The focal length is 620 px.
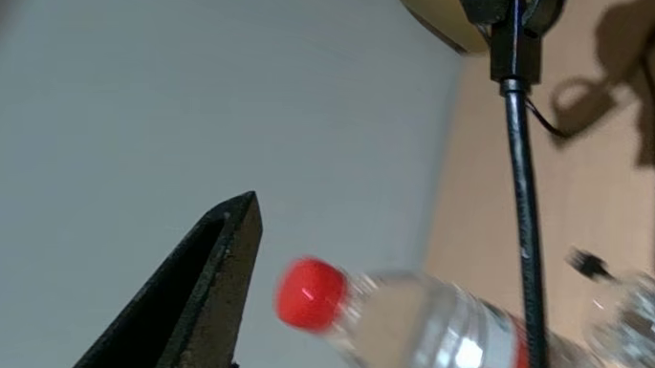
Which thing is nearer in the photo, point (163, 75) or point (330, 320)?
point (330, 320)

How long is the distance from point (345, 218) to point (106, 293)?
0.208 m

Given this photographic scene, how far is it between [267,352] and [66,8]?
294mm

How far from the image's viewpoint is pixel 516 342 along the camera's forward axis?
307 mm

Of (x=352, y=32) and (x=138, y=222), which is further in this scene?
(x=352, y=32)

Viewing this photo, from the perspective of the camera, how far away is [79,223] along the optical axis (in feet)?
1.510

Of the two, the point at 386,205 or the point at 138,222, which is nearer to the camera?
the point at 138,222

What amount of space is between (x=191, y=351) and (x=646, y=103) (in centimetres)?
42.8

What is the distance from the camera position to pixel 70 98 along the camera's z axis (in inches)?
18.97

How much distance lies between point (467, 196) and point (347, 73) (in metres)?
0.165

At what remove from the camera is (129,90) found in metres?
0.505

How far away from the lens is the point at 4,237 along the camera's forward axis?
435mm

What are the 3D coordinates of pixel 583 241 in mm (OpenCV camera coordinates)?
(181, 40, 423)

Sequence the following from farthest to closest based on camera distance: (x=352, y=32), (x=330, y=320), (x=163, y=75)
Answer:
(x=352, y=32) → (x=163, y=75) → (x=330, y=320)

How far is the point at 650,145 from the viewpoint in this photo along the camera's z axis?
1.333 ft

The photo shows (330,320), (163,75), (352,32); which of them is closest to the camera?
(330,320)

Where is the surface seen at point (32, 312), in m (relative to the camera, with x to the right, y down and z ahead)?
(-0.189, 0.084, 0.430)

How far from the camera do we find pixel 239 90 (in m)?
0.552

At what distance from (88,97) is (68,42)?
4.2 centimetres

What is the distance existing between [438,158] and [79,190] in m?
0.338

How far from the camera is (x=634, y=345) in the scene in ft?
0.891

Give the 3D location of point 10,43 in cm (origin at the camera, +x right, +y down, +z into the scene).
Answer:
(-21.3, -9.3, 47.4)

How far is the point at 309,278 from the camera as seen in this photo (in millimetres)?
277
